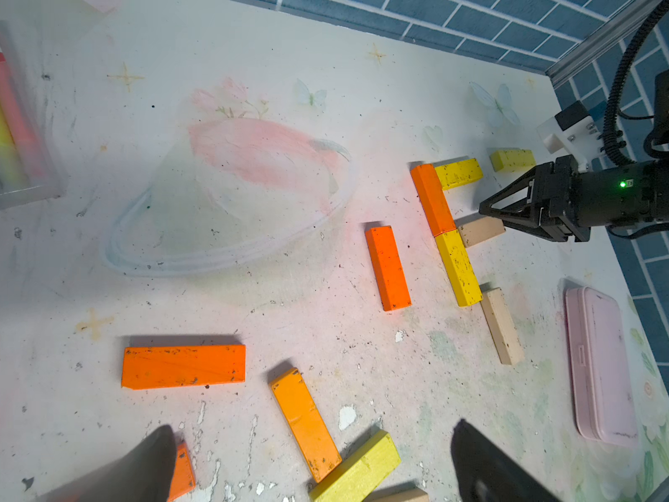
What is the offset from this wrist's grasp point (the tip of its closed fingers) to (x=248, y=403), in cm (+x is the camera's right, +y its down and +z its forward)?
(-6.8, 6.8, 14.1)

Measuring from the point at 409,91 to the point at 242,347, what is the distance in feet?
1.321

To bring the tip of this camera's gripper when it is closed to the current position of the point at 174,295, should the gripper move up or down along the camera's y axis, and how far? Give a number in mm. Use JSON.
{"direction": "up", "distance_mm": 20}

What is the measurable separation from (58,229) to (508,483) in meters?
0.301

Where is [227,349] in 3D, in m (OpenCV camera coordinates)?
(-0.090, 0.077, 0.225)

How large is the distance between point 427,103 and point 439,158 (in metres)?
0.085

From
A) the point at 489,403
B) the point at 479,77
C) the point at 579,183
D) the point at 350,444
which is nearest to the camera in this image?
the point at 350,444

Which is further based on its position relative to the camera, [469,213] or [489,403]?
[469,213]

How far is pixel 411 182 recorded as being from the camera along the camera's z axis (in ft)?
1.264

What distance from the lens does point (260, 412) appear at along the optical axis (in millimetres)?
236

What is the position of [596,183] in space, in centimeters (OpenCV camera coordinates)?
(26.6, -6.4, 31.3)

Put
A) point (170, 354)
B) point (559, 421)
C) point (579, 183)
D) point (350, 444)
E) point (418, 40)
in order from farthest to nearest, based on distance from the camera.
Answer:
point (418, 40)
point (559, 421)
point (579, 183)
point (350, 444)
point (170, 354)

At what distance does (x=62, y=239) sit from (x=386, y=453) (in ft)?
1.074

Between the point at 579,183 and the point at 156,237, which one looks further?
the point at 579,183

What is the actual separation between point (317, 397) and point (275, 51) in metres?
0.367

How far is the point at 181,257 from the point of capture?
240 millimetres

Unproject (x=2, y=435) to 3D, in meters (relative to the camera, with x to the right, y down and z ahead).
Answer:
(-0.222, 0.114, 0.163)

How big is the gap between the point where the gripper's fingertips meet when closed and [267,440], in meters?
0.179

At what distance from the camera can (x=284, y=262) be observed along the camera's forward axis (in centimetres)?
27.9

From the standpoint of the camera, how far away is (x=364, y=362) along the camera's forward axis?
0.290m

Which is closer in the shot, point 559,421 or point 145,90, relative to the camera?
point 145,90

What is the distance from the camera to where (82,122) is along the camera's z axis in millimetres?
233

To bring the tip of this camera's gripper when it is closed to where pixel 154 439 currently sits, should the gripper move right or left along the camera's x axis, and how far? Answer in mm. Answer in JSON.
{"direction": "left", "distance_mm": 47}

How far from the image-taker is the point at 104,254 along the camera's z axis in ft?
0.707

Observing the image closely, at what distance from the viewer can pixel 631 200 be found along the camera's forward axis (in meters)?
0.293

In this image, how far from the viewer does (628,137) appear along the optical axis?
58.9cm

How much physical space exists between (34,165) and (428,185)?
1.276 feet
